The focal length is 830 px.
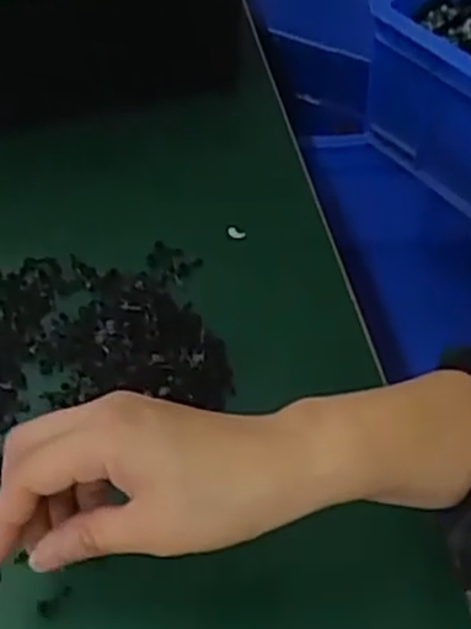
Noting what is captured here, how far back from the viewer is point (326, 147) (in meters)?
0.868

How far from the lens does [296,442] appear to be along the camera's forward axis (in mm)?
318

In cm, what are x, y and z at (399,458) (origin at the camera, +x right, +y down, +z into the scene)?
(6.5, 5.8, 32.3)

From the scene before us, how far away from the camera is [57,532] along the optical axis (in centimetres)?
32.8

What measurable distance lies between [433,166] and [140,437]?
571mm

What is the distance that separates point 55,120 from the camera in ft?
1.843

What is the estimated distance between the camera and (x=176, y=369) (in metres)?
0.432

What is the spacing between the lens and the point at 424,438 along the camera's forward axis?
0.330m

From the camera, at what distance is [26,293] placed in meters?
0.472

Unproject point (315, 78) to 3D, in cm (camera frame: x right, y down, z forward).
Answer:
(9.5, -26.6, 101.3)

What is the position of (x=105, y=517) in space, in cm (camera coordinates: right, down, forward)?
(-5.1, 8.0, 32.2)

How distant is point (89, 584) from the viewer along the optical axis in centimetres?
35.1

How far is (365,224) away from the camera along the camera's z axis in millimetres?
928
